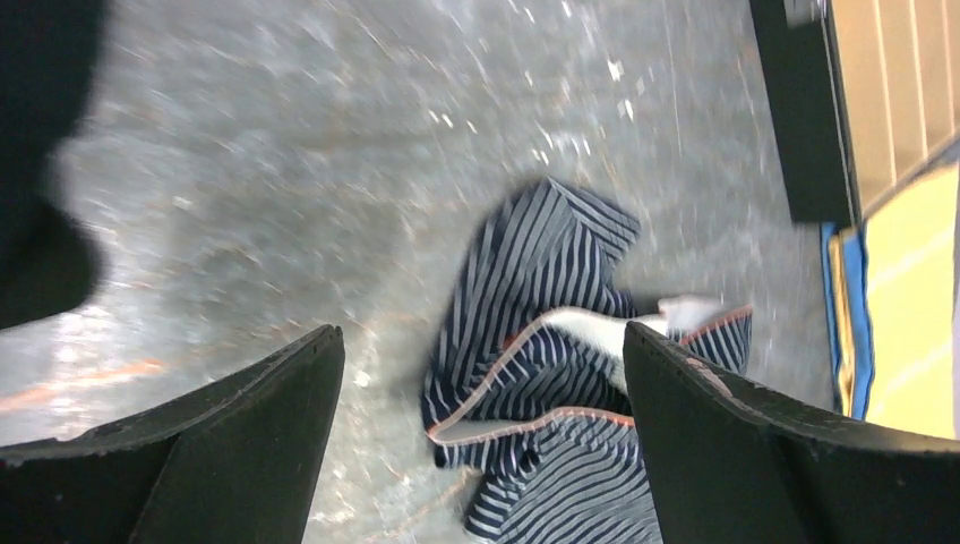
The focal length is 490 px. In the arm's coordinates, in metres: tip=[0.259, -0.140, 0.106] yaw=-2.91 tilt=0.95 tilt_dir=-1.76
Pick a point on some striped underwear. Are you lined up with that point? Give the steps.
Striped underwear: at (528, 419)
Where the gripper would land, going straight down: (383, 305)
Error right in the image ≈ 0.064 m
Error up in the image ≈ -0.057 m
Image right, in the arm's axes = (cos(yaw), sin(yaw)) = (cos(-2.91), sin(-2.91)) = (-0.973, -0.230)
Image up, in the arm's axes = (-sin(yaw), cos(yaw)) = (0.230, -0.973)
Move = error right × image right + error up × image up = 0.064 × (-0.973, -0.230) + (-0.057) × (0.230, -0.973) = (-0.075, 0.041) m
New position = tip + move = (0.259, -0.140) + (-0.075, 0.041) = (0.184, -0.099) m
Distance to move = √((-0.075)² + 0.041²) = 0.085 m
Lined up (within 0.02 m)? 0.085 ≥ 0.02, so no
